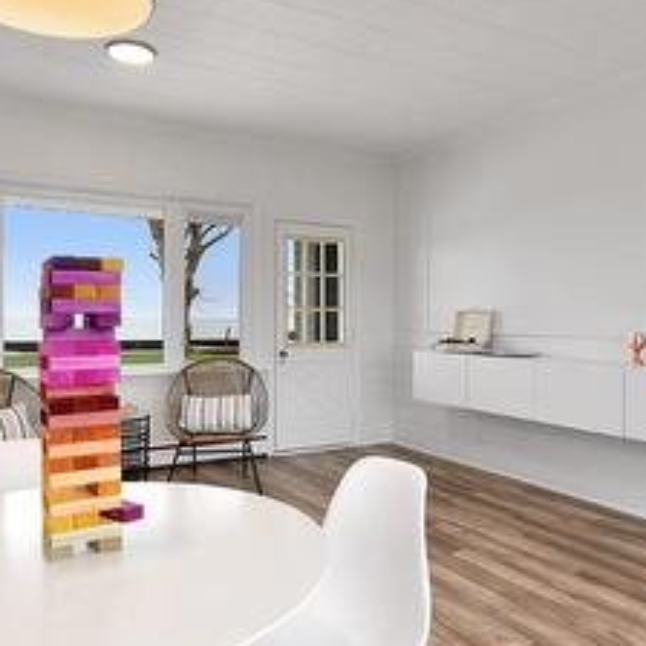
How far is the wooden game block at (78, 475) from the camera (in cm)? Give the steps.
Opposite edges: (44, 480), (121, 470)
Physical size ≈ 15.0 cm
Size in the image = √((121 − 44)² + (480 − 470)²) = 78 px
Focal length ≈ 640 px
Distance from the camera = focal length × physical size ÷ size in the image = 640 × 15.0 ÷ 78 = 123.1 cm
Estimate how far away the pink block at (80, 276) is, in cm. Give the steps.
Opposite edges: (49, 276), (120, 278)
Physical size ≈ 14.5 cm
Size in the image = √((120 − 49)² + (278 − 276)²) = 71 px
Distance from the camera = focal length × physical size ÷ size in the image = 640 × 14.5 ÷ 71 = 130.7 cm
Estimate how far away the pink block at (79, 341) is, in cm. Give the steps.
Opposite edges: (40, 343), (119, 342)
Physical size ≈ 15.7 cm
Size in the image = √((119 − 40)² + (343 − 342)²) = 79 px
Distance from the camera = focal length × physical size ÷ size in the image = 640 × 15.7 ÷ 79 = 127.2 cm
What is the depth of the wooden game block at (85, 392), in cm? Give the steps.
Opposite edges: (40, 392), (119, 390)
Physical size ≈ 15.3 cm
Size in the image = √((119 − 40)² + (392 − 390)²) = 79 px
Distance from the camera = focal length × physical size ÷ size in the image = 640 × 15.3 ÷ 79 = 123.9 cm
